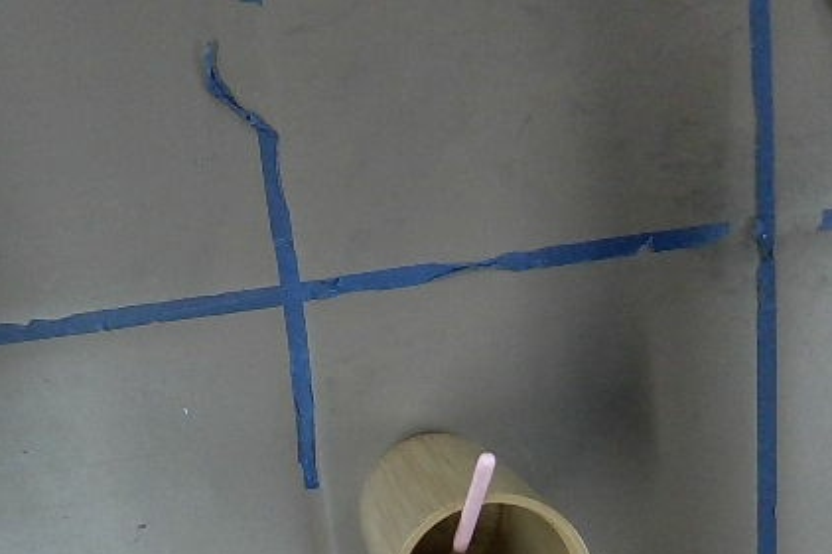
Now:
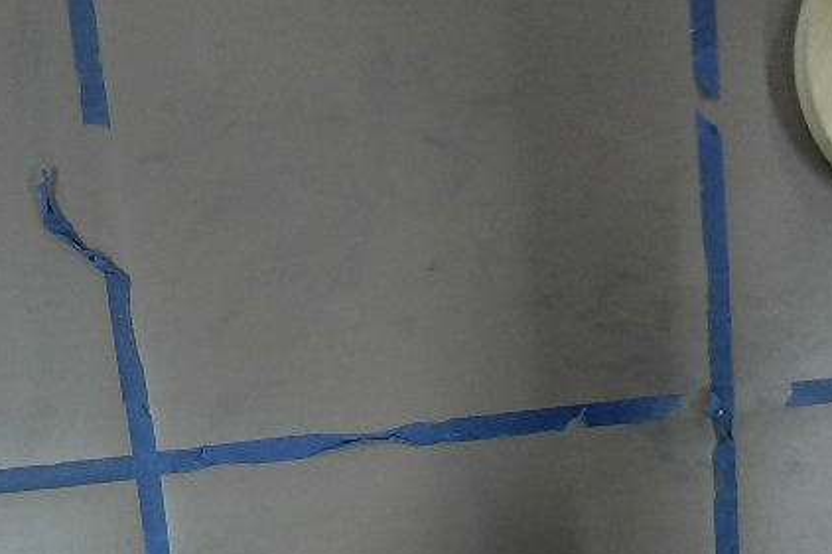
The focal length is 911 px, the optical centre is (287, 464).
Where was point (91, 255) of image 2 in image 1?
[247, 115]
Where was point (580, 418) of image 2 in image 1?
[648, 245]
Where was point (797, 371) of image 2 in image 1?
[828, 200]
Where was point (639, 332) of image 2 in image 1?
[698, 170]
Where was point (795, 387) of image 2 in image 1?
[825, 213]
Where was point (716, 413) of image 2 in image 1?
[760, 237]
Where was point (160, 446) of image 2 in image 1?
[303, 277]
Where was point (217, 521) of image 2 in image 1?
[350, 339]
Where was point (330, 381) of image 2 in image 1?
[443, 218]
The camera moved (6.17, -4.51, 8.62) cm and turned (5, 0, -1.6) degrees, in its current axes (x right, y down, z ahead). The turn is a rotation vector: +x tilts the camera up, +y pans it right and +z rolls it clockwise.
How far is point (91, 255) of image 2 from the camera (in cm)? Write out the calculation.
In image 1: (247, 115)
Lens distortion: small
Without the rotation = (247, 115) rotated by (-5, 0, 1.6) degrees = (257, 202)
Disparity in x = 257 - 91 = 166 px
Pixels from centre = 257 - 287 = -30 px
Depth = (focal length * move right - pixels from centre * move ahead) / disparity = (911 * 6.17 - (-30) * 8.62) / 166 = (5620.87 - (-258.6)) / 166 = 5879.47 / 166 = 35.4 cm
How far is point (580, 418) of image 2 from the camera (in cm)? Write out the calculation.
In image 1: (648, 245)
Lens distortion: small
Without the rotation = (648, 245) rotated by (-5, 0, 1.6) degrees = (647, 337)
Disparity in y = 337 - 418 = -81 px
Pixels from centre = 337 - 464 = -127 px
Depth = (focal length * move down - pixels from centre * move ahead) / disparity = (911 * (-4.51) - (-127) * 8.62) / (-81) = (-4108.61 - (-1094.74)) / (-81) = -3013.87 / (-81) = 37.2 cm
